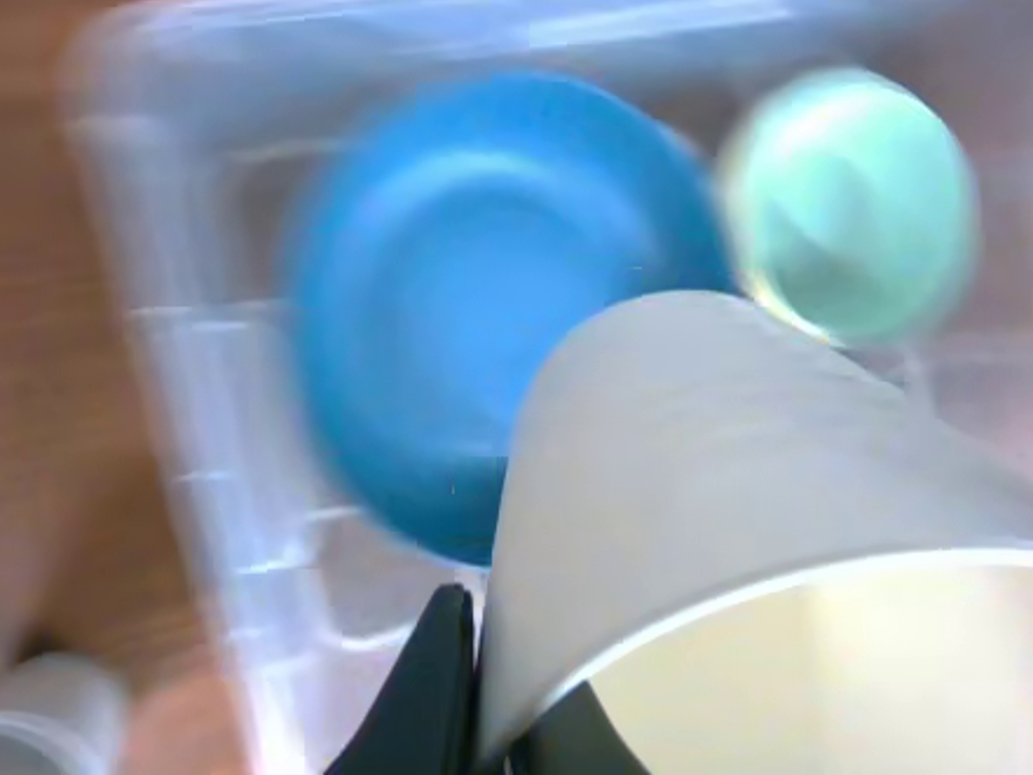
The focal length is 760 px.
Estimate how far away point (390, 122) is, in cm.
28.8
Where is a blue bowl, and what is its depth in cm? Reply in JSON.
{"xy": [504, 214], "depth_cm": 35.3}
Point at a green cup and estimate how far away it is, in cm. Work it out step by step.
Location: (844, 169)
Edges: (821, 70), (882, 342)
Size in the image = √((882 - 821)² + (342 - 70)²) = 279 px
Physical size ≈ 12.8 cm
Distance from the camera = focal length · physical size / size in the image = 760 · 12.8 / 279 = 34.9 cm
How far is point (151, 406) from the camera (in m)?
0.350
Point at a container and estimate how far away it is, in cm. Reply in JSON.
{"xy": [999, 17], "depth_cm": 34.3}
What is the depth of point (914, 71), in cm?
39.3
